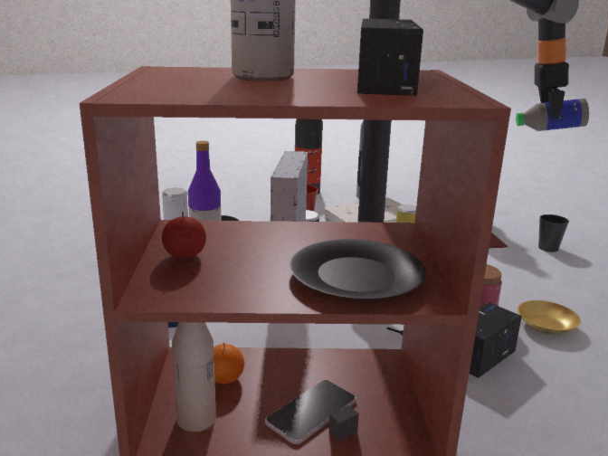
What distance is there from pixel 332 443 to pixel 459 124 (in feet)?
1.590

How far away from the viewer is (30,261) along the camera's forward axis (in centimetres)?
143.1

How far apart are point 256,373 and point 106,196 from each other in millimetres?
474

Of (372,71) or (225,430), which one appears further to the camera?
(225,430)

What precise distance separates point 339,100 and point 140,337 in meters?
0.449

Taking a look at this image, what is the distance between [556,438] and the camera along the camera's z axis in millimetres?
922

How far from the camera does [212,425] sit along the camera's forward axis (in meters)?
0.898

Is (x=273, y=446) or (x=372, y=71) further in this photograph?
(x=273, y=446)

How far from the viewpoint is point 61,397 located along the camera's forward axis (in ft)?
3.165

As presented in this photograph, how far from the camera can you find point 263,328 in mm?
1181

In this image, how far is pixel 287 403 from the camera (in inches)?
36.94

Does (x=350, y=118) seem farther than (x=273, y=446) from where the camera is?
No

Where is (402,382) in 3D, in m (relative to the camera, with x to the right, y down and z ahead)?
(0.166, 0.261, 1.014)

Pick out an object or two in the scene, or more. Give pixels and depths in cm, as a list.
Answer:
- cup (551, 232): 154.3 cm
- bottle (194, 376): 84.7 cm
- box (389, 57): 68.6 cm
- block (343, 423): 86.9 cm

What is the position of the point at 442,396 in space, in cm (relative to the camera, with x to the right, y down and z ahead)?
(19.1, 23.3, 83.1)

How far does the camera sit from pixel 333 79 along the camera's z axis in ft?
2.661

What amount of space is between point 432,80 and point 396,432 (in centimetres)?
51.3

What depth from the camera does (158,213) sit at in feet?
3.197
